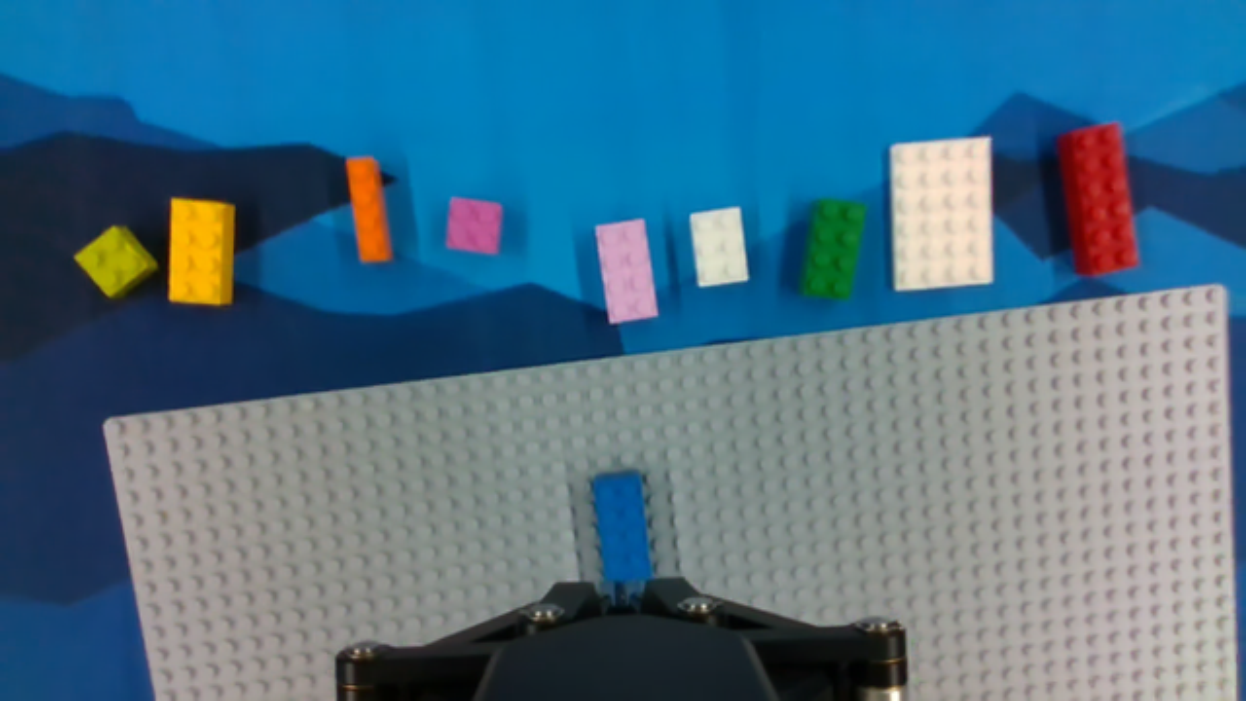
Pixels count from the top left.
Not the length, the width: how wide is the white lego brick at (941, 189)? About 3.3 cm
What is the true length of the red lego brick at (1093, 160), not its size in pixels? About 4.8 cm
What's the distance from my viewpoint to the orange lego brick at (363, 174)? About 28.0 cm
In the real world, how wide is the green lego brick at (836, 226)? About 1.6 cm
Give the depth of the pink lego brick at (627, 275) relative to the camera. About 29.0 cm
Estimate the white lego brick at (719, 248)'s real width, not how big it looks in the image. About 1.7 cm
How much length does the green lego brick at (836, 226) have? About 3.1 cm
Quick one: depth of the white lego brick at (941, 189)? About 29.5 cm
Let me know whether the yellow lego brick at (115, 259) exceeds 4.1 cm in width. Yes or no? No
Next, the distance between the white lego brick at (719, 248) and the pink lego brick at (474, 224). About 8.0 cm
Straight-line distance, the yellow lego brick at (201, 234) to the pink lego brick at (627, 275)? About 13.7 cm
